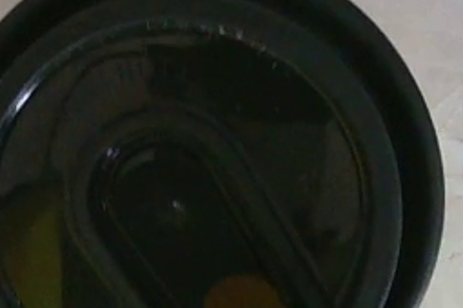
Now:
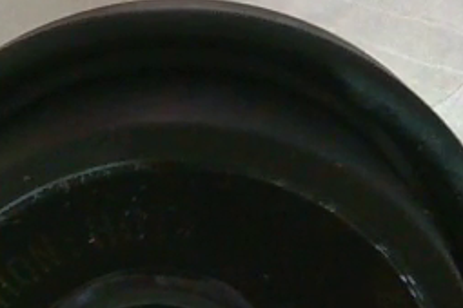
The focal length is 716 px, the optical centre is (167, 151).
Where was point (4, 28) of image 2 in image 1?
hidden
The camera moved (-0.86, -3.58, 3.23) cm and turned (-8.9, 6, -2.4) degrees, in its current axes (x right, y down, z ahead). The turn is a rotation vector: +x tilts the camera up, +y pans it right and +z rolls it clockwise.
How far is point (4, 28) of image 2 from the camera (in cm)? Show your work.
Same point in image 1: hidden, so can't triangulate
Estimated depth ≈ 19.0 cm
